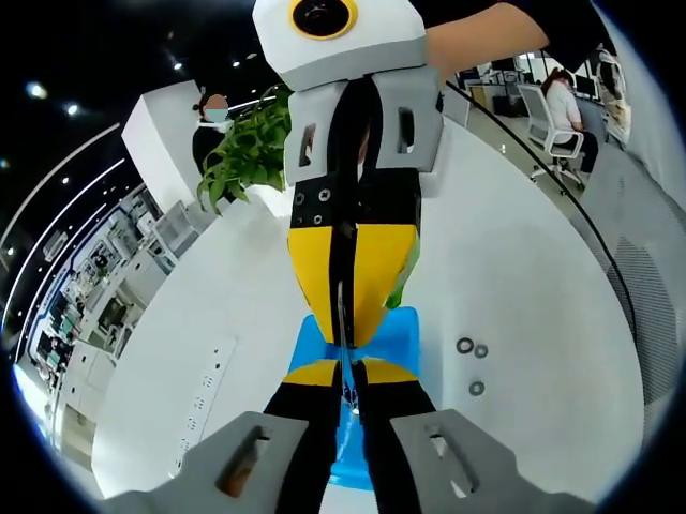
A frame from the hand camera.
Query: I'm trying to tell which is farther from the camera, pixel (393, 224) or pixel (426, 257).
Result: pixel (426, 257)
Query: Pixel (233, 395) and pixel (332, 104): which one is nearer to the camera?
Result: pixel (332, 104)
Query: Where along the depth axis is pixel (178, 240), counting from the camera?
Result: 1847 mm
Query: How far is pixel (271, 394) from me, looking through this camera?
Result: 231 mm
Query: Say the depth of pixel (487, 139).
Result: 2499 mm
